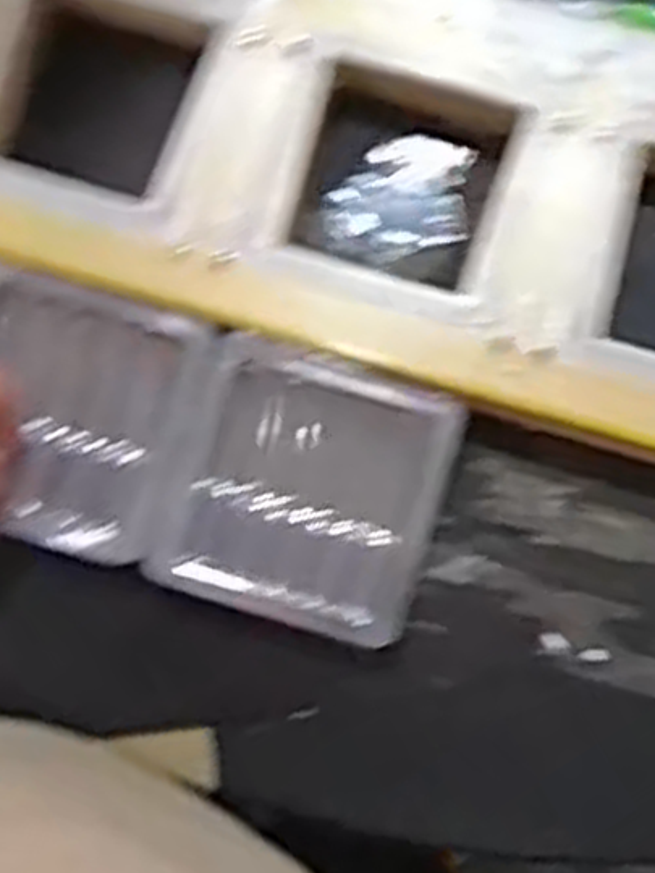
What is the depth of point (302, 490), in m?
0.51
